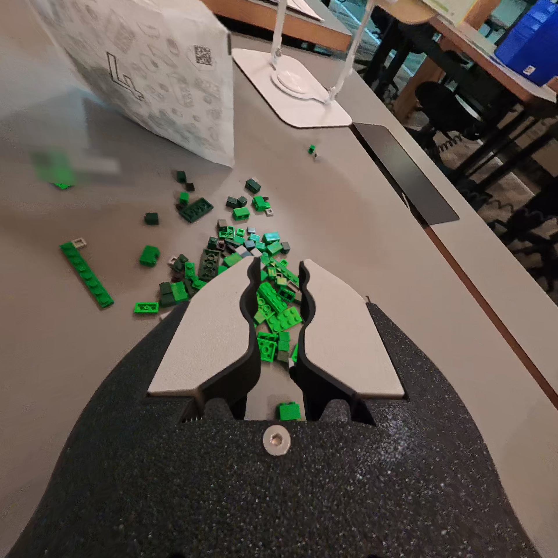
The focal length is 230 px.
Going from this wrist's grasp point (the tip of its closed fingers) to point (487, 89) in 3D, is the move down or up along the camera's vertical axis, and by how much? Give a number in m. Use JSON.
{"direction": "up", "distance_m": 0.970}

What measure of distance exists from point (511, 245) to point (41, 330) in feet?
8.570

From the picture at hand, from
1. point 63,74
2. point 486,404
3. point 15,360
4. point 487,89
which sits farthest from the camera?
point 487,89

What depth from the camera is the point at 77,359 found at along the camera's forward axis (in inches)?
6.17

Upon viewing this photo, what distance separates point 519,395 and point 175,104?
1.535 feet

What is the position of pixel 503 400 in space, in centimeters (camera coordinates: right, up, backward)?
(24.3, -13.1, -25.3)

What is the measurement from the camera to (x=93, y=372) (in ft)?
0.512

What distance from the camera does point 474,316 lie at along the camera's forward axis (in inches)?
11.91

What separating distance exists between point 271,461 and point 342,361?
1.31 inches

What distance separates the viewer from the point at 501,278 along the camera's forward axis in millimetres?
363

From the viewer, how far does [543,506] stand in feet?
0.690

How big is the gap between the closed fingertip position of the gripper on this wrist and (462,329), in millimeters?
273

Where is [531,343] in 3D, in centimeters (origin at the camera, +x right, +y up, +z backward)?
(33.8, -8.6, -31.2)

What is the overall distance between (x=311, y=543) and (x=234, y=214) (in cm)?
24.7

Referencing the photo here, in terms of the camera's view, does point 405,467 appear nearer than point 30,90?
Yes

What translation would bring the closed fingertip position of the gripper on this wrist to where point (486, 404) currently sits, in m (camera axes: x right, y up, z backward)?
(0.215, -0.141, -0.100)

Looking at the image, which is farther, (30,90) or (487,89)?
(487,89)

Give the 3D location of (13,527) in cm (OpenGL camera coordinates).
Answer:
(-13.3, -12.5, -11.8)

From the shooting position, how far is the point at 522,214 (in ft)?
4.835

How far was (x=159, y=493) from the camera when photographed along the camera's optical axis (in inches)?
1.65

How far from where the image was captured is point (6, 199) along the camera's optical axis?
0.625 ft

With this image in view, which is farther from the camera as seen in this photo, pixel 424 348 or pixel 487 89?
pixel 487 89

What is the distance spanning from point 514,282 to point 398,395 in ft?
1.504

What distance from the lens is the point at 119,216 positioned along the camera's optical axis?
8.46 inches

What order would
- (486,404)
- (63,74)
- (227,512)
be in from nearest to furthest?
(227,512) → (486,404) → (63,74)

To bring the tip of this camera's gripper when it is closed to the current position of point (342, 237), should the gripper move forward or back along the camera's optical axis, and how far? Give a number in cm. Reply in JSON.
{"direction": "forward", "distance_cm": 15.2}
